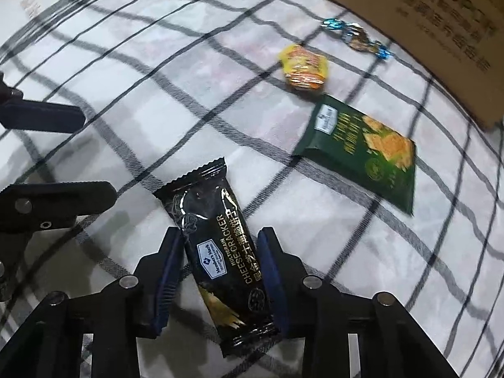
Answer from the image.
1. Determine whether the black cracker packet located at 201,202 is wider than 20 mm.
Yep
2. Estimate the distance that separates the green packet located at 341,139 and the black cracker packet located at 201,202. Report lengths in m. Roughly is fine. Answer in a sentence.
The 3D distance between the green packet located at 341,139 and the black cracker packet located at 201,202 comes to 0.09 m.
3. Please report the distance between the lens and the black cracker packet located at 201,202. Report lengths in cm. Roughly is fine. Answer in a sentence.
The distance from the camera to the black cracker packet located at 201,202 is 12 cm.
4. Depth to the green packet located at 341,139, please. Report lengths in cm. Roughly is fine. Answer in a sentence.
The z-distance from the camera to the green packet located at 341,139 is 14 cm.
